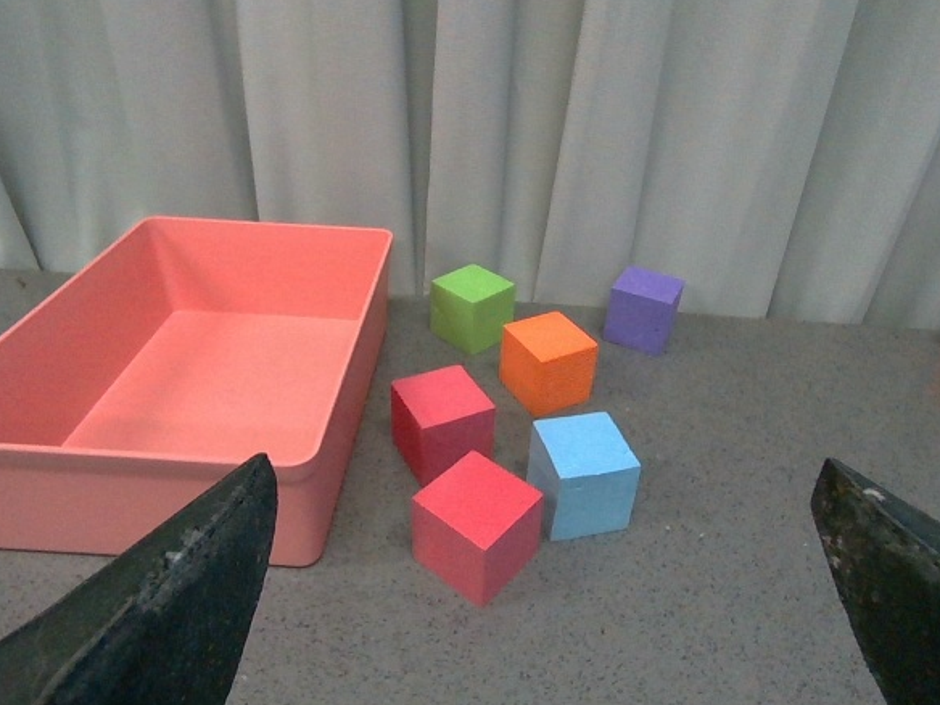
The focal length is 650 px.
### Still short of the orange block @ (548,361) after the jaws advance 23 centimetres straight ahead? Yes or no?
yes

### Am I to the right of the orange block @ (548,361), meaning I should slide left? Yes or no?
no

